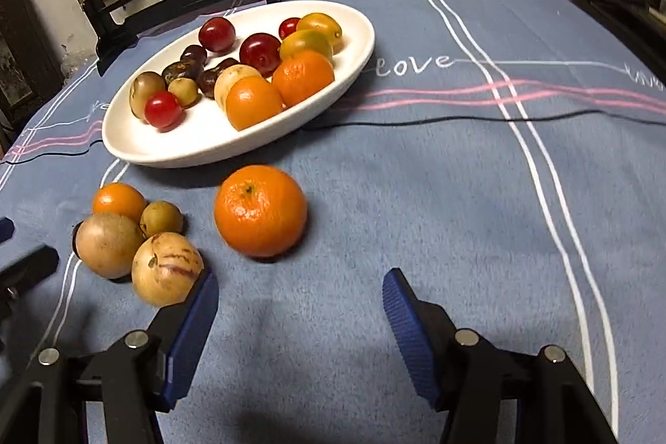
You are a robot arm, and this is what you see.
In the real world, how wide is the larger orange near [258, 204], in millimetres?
Roughly 44mm
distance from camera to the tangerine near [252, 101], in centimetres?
Roughly 19.1cm
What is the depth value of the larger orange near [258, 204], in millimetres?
Roughly 141mm
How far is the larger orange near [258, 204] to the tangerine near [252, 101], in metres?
Roughly 0.080m
